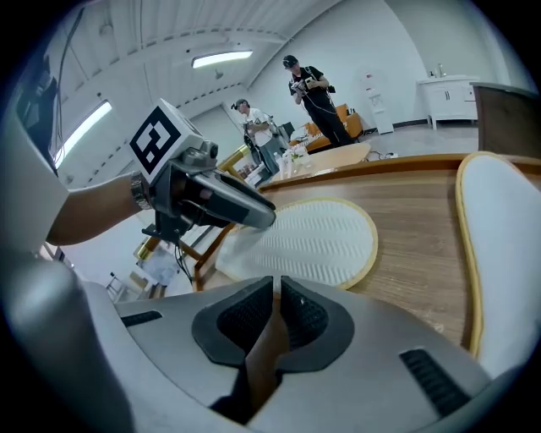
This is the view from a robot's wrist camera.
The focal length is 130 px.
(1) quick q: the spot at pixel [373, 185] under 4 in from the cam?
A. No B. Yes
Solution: A
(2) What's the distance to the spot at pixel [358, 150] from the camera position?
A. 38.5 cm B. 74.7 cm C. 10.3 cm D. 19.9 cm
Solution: B
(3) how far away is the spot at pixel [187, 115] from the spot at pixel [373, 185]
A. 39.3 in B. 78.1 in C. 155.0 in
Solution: C
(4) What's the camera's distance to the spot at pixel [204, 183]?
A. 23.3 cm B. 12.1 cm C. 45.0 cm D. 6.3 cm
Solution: B
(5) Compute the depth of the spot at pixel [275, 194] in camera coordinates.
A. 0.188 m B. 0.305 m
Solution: B
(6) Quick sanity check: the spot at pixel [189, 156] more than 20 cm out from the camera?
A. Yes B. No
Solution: B
